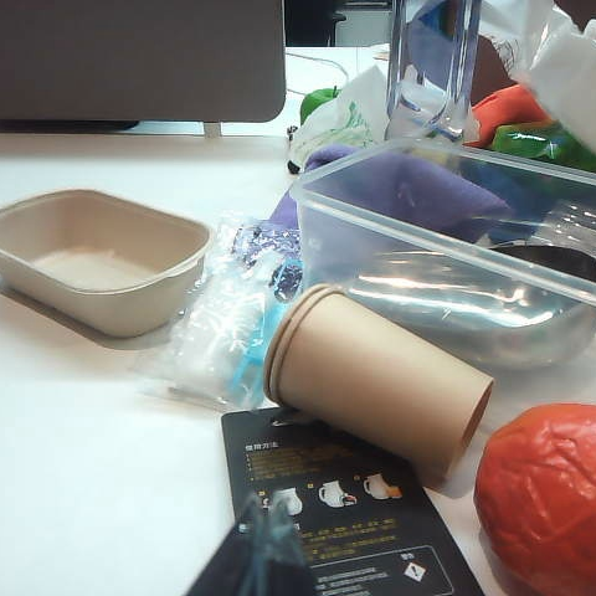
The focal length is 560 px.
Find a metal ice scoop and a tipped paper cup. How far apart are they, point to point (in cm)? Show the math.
Metal ice scoop: pixel (476, 304), depth ≈ 28.5 cm
Tipped paper cup: pixel (381, 378), depth ≈ 26.0 cm
Offset across the image ≈ 6.0 cm
Depth offset = 28.5 - 26.0 = 2.5 cm
Straight-line distance = sqrt(offset across the image^2 + depth offset^2) = sqrt(6.0^2 + 2.5^2) = 6.5 cm
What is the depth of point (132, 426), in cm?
30.3
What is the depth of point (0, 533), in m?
0.248
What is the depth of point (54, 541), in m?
0.245
